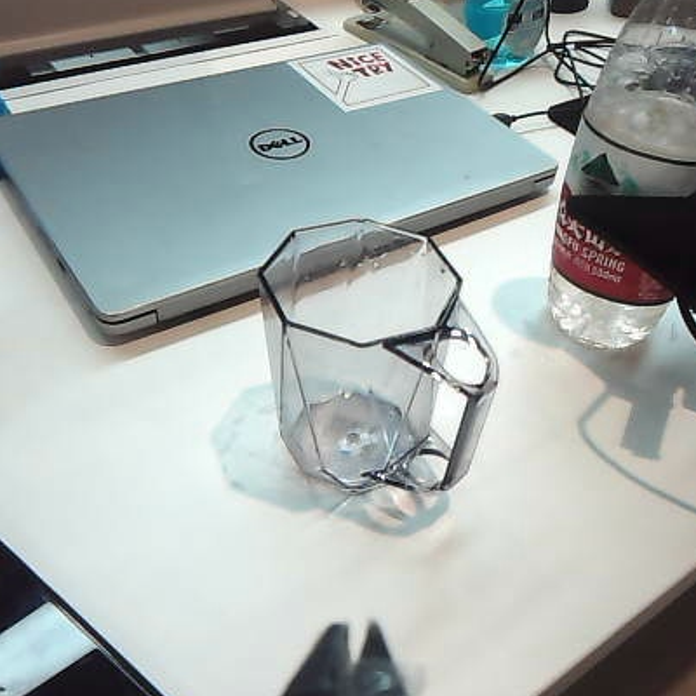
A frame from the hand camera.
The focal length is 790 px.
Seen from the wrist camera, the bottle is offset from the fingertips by 0.105 m right.
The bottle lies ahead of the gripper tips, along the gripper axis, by 0.285 m.
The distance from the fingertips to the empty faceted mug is 0.201 m.
